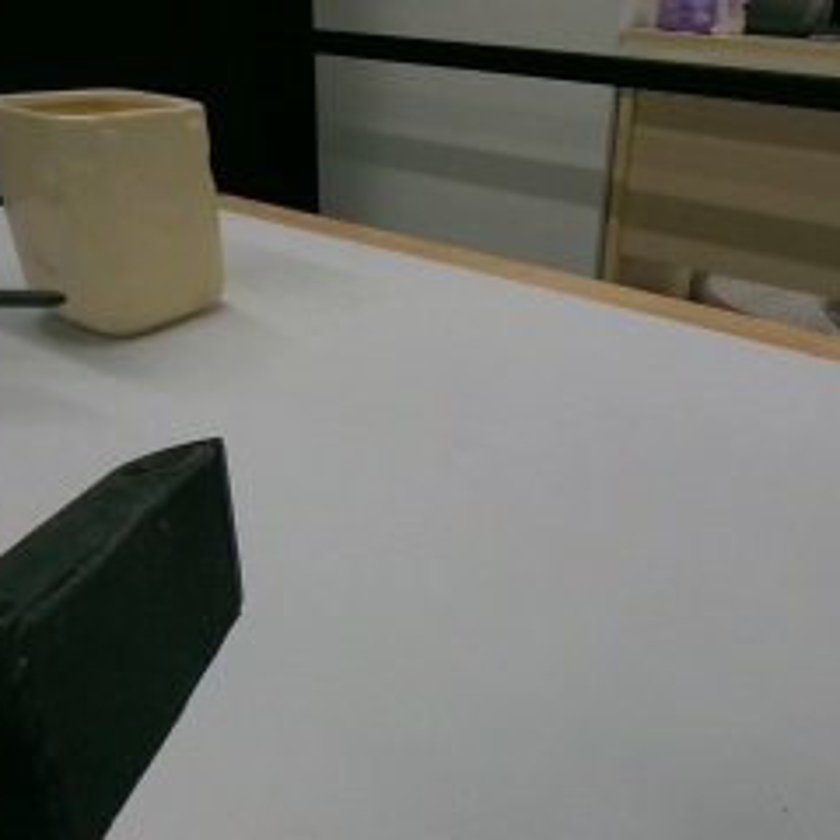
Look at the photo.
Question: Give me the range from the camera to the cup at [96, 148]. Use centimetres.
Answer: It's 34.3 centimetres away.

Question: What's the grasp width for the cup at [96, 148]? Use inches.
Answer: Maybe 3.8 inches.

